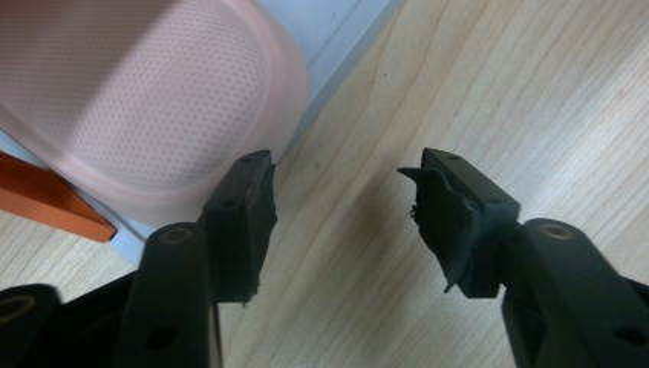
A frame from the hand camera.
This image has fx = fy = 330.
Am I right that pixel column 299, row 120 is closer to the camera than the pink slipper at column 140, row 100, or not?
nope
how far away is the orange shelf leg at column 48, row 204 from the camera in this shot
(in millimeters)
110
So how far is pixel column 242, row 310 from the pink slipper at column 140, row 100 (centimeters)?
8.4
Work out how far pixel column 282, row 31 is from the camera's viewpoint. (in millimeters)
124
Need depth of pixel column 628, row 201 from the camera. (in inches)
4.7
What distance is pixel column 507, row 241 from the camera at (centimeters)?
7.6
